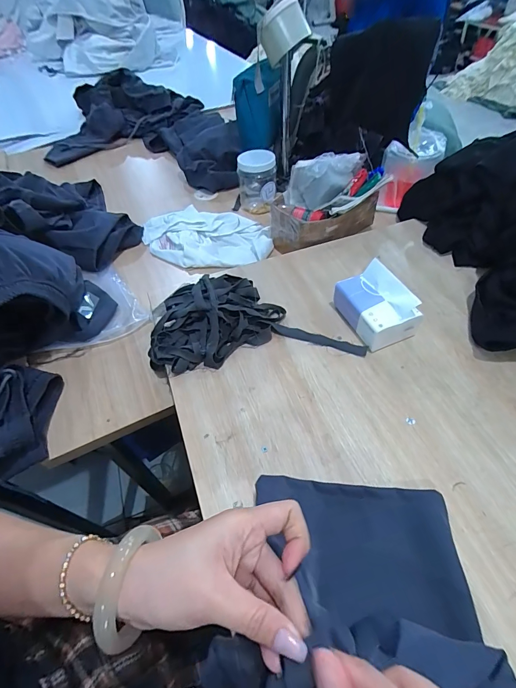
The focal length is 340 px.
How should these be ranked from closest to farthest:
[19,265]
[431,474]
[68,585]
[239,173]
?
[68,585] → [431,474] → [19,265] → [239,173]

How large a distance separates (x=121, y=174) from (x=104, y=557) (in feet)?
3.52

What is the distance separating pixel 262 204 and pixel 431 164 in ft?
1.30

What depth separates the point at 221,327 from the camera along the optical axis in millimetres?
547

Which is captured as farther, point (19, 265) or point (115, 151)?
point (115, 151)

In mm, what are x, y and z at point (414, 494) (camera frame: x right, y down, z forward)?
(183, 176, 399)

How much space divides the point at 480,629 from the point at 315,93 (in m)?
0.99

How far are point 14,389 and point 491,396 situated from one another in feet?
2.29

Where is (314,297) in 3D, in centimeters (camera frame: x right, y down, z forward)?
(10.1, -8.3, 60.6)

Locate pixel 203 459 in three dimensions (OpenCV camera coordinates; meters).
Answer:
(-0.072, 0.151, 0.445)

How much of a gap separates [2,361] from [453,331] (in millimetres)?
741

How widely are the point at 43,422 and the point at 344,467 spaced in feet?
1.48

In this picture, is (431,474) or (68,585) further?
(431,474)

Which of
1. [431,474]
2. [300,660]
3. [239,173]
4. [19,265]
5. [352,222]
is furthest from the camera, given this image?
[239,173]

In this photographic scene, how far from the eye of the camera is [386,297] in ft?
1.73

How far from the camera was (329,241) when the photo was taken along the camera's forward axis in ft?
2.39

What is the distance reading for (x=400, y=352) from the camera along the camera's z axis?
0.54 metres

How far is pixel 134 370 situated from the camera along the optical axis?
58.1 cm

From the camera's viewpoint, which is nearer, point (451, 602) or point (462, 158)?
point (451, 602)

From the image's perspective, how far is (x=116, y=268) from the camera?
2.561ft

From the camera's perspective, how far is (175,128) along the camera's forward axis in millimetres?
1134

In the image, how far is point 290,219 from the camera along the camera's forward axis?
700 mm

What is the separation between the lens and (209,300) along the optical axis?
0.55 m
